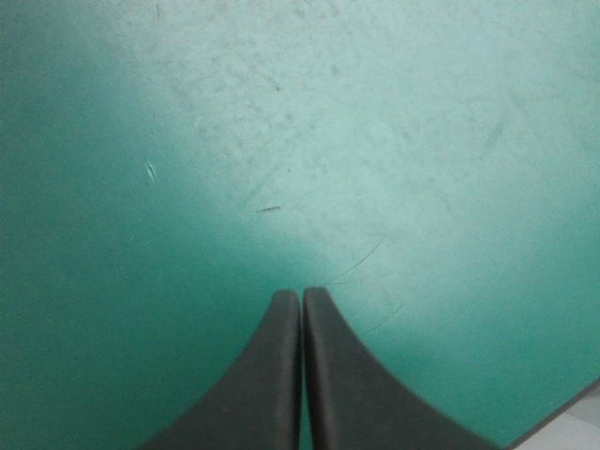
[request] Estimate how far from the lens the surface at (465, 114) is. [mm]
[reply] 195
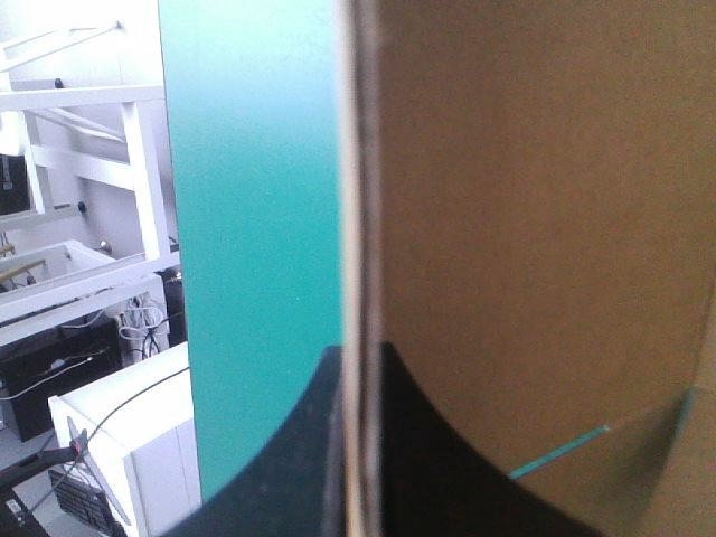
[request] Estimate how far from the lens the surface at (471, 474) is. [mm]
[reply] 71
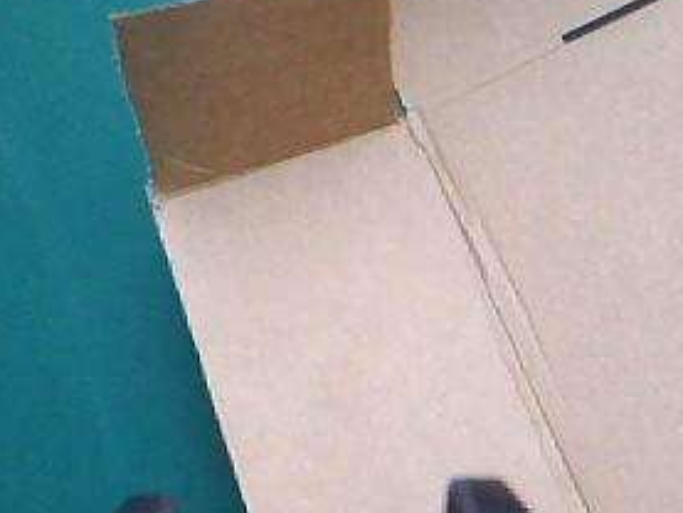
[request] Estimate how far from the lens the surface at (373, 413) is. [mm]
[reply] 411
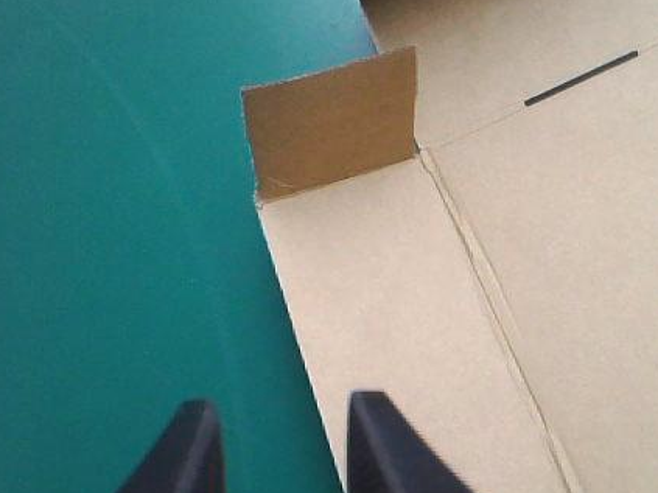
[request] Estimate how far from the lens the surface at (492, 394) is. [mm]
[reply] 388
